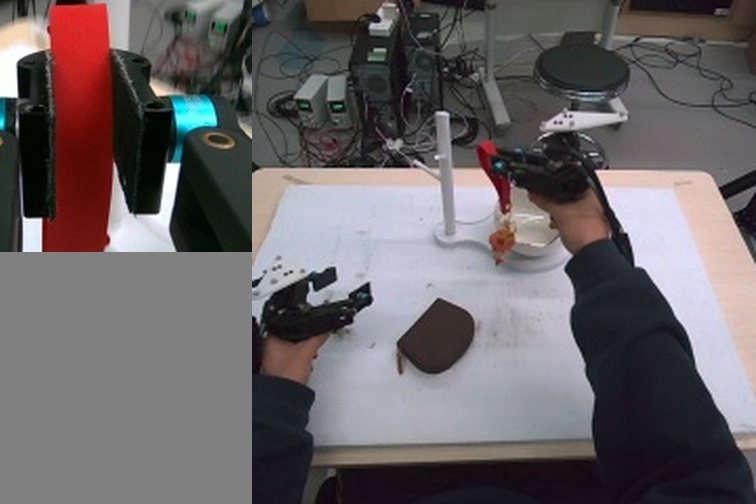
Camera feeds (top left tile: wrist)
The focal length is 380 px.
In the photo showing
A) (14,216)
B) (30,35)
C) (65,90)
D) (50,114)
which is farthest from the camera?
(30,35)

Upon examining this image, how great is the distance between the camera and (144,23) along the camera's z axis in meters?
1.968

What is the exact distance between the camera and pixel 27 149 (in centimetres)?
8.3

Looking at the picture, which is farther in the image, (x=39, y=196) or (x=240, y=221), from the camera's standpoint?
(x=39, y=196)

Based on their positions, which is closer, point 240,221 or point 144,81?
point 240,221

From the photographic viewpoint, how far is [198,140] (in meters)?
0.078

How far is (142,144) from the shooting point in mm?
87

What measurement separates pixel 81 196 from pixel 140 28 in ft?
6.170

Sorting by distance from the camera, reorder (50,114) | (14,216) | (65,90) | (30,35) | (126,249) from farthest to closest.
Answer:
(30,35), (126,249), (65,90), (50,114), (14,216)

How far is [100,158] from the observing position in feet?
0.375

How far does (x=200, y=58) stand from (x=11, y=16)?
3.562 feet

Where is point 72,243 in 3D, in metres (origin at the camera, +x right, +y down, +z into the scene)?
(-0.018, 0.040, 0.129)

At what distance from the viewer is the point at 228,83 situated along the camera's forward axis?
1.606 metres

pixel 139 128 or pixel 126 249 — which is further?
pixel 126 249

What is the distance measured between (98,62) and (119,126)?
0.78 inches

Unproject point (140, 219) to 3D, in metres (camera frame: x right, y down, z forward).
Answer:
(0.011, 0.081, 0.342)

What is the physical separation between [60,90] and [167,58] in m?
1.640

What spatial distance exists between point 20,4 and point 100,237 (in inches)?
63.46

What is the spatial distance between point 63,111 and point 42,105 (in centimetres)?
2.5

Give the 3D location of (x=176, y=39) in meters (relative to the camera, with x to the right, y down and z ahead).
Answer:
(0.222, -0.399, 1.806)

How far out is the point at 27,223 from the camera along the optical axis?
13.57 inches

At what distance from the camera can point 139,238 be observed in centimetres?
32.8

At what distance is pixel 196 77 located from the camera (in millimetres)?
1616
